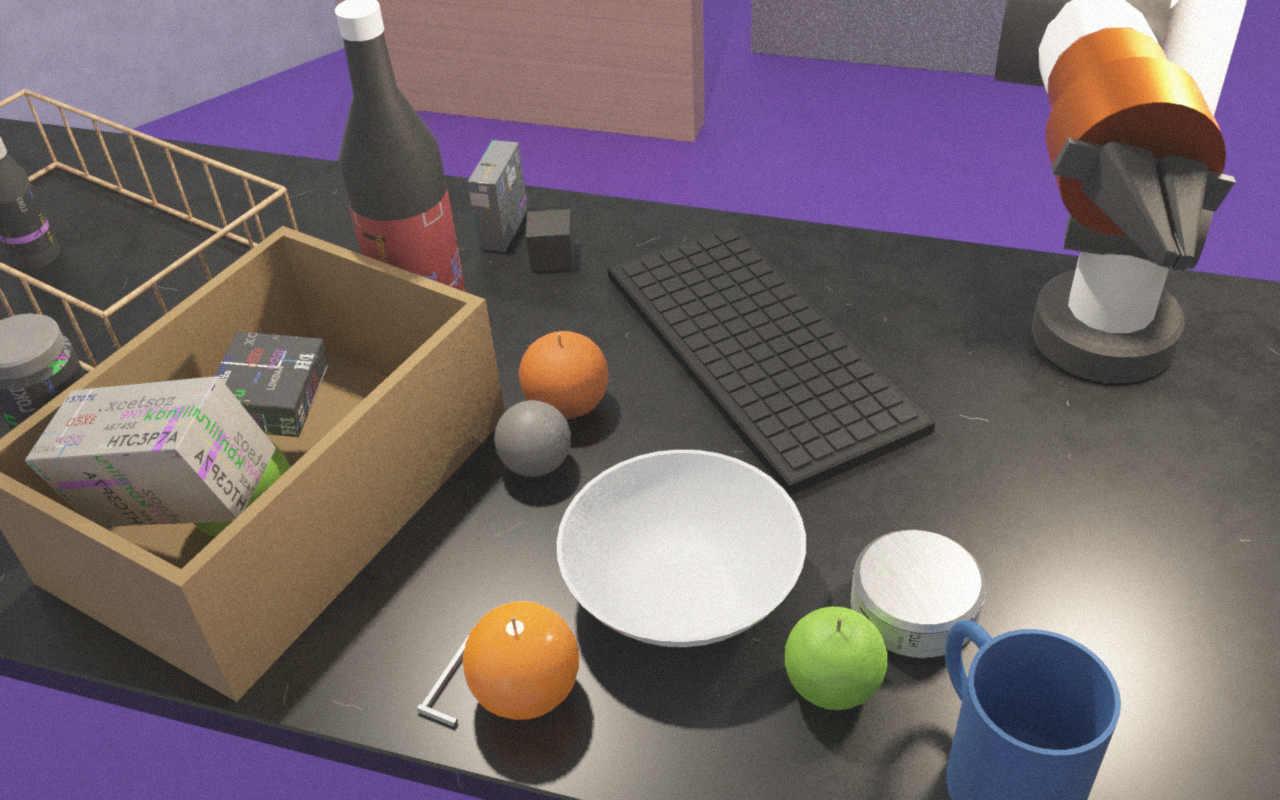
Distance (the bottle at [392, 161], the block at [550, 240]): 22.5 centimeters.
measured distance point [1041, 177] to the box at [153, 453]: 236.6 centimeters.
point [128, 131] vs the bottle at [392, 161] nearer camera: The bottle at [392, 161].
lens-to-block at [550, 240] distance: 110.3 centimeters.
